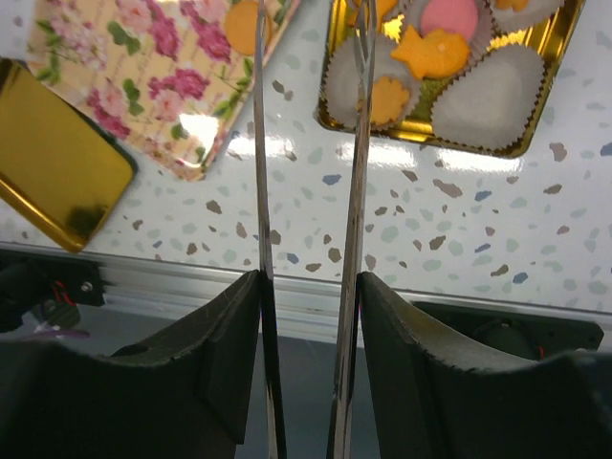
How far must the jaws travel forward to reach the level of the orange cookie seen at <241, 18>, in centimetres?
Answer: 27.1 cm ahead.
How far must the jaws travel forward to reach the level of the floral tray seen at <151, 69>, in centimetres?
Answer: 27.9 cm ahead.
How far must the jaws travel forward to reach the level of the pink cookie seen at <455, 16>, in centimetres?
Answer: 23.4 cm ahead.
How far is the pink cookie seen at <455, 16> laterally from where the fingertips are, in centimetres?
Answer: 11.1 cm to the right, approximately.
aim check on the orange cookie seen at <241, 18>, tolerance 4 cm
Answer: no
